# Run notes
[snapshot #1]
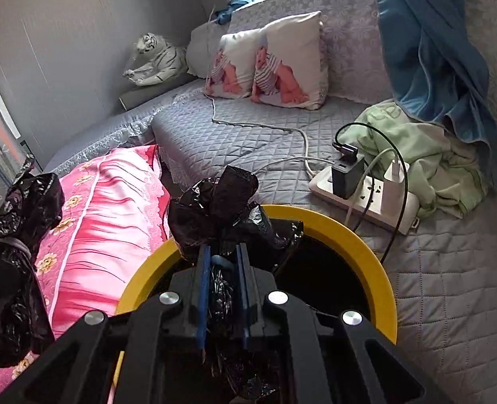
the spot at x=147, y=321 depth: 6.4 centimeters.
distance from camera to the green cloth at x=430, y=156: 34.3 centimeters.
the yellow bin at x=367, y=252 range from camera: 20.1 centimeters.
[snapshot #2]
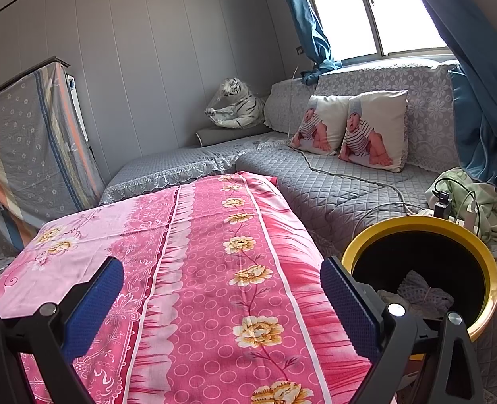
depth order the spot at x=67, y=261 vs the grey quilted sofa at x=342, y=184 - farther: The grey quilted sofa at x=342, y=184.
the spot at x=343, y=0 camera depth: 140.7 centimeters.
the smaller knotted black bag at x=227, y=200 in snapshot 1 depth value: 13.1 centimeters.
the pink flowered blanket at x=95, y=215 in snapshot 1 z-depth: 35.5 centimeters.
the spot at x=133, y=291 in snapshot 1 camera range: 24.0 centimeters.
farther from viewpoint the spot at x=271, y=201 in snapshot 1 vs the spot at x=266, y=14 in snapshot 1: The spot at x=266, y=14 in snapshot 1.
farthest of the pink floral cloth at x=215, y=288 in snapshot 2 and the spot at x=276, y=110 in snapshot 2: The spot at x=276, y=110 in snapshot 2.
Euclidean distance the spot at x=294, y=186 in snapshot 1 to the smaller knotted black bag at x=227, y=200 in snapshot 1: 35.3 centimeters.
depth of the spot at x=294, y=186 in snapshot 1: 46.8 centimeters.
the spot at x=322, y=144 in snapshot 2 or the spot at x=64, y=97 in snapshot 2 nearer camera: The spot at x=322, y=144 in snapshot 2.
